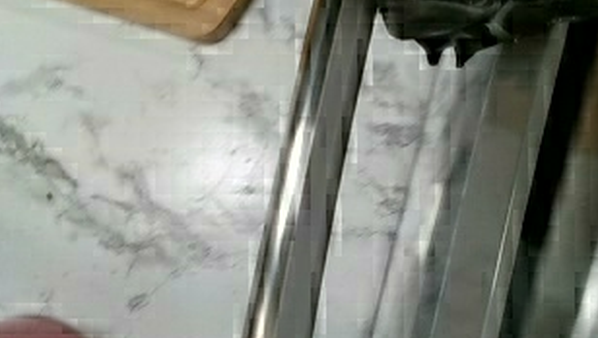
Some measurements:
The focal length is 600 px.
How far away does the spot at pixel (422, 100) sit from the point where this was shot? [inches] Looks like 14.0 inches.
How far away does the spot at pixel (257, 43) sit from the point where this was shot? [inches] Looks like 14.4 inches.
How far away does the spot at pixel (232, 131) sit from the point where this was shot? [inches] Looks like 14.5 inches.
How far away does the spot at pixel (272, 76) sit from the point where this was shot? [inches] Looks like 14.4 inches.
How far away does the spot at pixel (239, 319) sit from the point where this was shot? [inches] Looks like 14.3 inches.
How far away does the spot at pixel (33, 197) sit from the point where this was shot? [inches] Looks like 14.8 inches.
